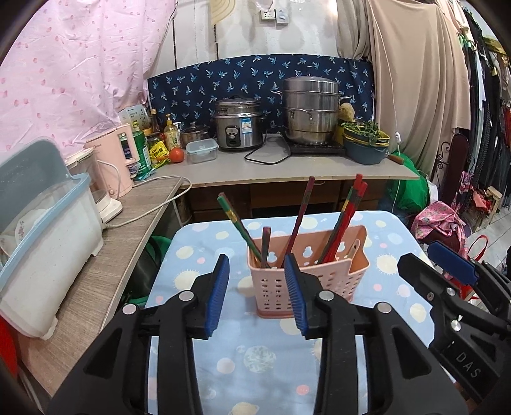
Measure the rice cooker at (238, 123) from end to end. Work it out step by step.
Physical size ≈ 22.4 cm
Opposite edges: (215, 127), (261, 121)
Size in pixels = sqrt((261 - 215)^2 + (127 - 121)^2) = 46 px
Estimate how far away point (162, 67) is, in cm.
95.0
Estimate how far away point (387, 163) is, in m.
0.798
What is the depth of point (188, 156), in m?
0.953
